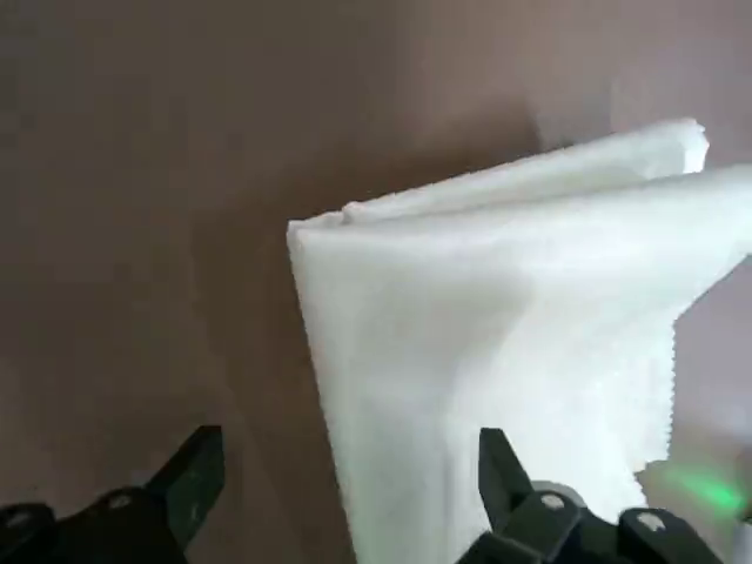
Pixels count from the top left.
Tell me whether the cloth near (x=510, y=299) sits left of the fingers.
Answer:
no
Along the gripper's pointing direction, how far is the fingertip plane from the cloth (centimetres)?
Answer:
1.1
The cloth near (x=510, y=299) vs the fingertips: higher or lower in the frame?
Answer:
higher
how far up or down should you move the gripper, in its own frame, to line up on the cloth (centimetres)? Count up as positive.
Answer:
+4.6
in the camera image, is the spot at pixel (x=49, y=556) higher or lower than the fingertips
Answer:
lower
